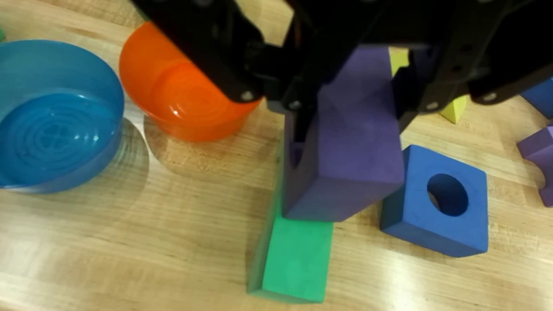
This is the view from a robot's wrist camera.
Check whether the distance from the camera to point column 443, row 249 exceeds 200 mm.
Yes
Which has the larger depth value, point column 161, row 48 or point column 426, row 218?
I'd go with point column 161, row 48.
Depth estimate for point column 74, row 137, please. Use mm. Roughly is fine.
Around 291 mm.
